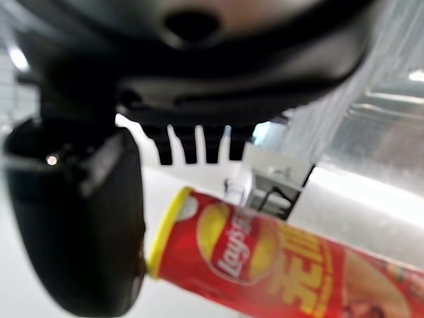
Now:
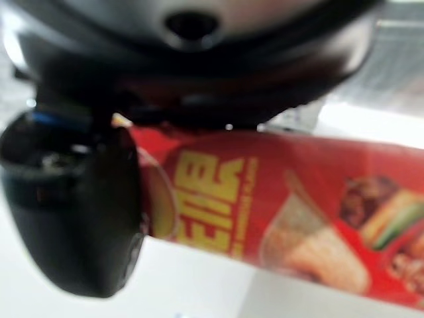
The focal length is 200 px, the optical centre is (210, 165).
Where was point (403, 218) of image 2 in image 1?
out of view
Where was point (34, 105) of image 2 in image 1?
on the gripper
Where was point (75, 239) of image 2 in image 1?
on the gripper
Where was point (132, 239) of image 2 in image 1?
on the gripper
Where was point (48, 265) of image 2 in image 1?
on the gripper
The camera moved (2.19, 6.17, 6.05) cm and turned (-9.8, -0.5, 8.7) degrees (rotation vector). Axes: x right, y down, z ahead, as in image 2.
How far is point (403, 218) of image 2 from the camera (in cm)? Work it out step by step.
Match in image 1: out of view, so can't triangulate
Depth ≈ 7.2 cm
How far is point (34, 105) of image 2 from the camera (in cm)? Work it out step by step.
Match in image 1: it moves with the camera, so can't triangulate
Depth ≈ 6.0 cm
